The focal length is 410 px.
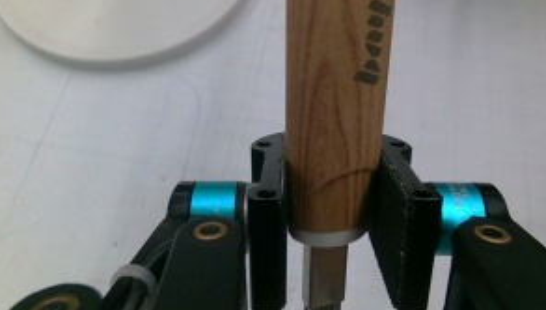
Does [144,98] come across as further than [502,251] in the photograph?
Yes

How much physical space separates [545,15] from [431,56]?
10.9 cm

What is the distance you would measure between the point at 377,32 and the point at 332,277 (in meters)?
0.06

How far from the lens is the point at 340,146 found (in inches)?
3.47

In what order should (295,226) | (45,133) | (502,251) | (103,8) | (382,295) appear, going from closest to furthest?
(502,251) → (295,226) → (382,295) → (45,133) → (103,8)

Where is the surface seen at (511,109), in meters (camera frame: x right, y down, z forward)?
(0.171, -0.033, 0.281)

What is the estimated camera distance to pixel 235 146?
270 mm

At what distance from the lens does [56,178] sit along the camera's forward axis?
26.1 cm

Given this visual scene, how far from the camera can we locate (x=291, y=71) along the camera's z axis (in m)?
0.09

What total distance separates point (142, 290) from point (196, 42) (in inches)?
10.03

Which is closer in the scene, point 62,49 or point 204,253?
point 204,253

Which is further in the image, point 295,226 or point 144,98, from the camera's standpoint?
point 144,98

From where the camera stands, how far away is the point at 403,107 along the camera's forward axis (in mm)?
282

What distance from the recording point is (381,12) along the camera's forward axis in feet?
0.27

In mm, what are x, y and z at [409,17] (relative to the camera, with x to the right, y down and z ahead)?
(108, -109, 315)

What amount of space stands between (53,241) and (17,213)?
0.100 feet

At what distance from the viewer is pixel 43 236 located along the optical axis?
0.25m

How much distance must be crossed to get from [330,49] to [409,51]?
245 mm

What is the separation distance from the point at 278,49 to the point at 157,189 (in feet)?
0.44

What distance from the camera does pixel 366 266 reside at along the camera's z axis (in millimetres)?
238

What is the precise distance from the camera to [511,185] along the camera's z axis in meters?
0.26

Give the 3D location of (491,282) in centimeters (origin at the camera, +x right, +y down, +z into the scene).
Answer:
(3.3, 1.9, 6.0)

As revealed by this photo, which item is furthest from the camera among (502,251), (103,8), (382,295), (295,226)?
(103,8)
